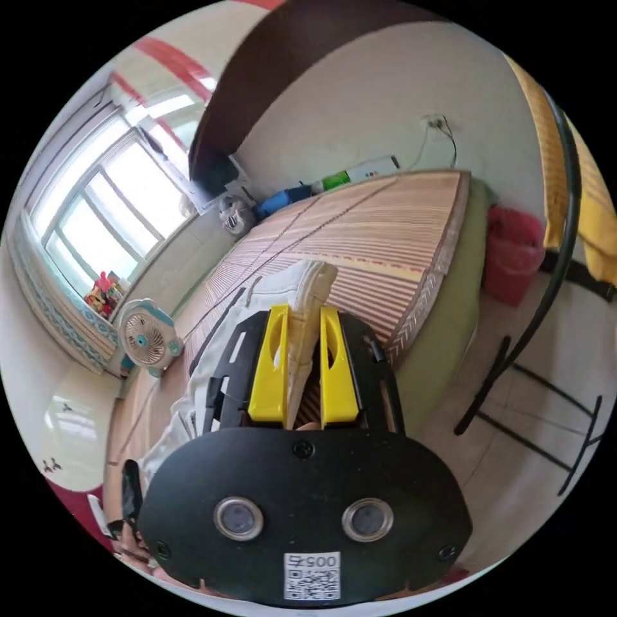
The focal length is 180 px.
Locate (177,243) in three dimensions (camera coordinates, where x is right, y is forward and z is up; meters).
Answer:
(-1.221, 1.315, 0.622)

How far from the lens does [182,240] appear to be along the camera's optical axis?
133.4 cm

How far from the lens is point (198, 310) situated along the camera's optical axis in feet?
2.699

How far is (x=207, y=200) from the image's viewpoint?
1.194 metres

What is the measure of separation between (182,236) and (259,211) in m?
0.768

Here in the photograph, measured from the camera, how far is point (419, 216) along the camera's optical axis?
32.6 cm

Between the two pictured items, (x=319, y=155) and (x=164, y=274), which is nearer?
(x=319, y=155)

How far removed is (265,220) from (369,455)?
1492mm

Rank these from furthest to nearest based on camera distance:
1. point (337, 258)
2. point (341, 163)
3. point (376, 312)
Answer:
point (341, 163)
point (337, 258)
point (376, 312)

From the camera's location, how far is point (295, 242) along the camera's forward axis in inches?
23.77

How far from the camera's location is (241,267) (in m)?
0.807

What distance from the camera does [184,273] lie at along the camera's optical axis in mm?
1412

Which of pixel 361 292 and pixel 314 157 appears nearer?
pixel 361 292

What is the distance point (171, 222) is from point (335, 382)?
2037 millimetres

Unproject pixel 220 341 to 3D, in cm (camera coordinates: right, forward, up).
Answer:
(-18.3, 33.7, -6.0)

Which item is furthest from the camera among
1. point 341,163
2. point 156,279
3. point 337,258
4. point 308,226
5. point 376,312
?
point 156,279

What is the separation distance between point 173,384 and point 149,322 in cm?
26.9

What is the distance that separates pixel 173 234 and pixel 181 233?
7.7 cm

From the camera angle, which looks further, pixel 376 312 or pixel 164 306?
pixel 164 306

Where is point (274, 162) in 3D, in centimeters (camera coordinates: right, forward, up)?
(-27.9, 109.1, 115.1)

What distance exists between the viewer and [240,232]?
138.4 cm

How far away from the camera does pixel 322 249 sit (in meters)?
0.463

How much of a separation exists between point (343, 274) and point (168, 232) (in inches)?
73.50
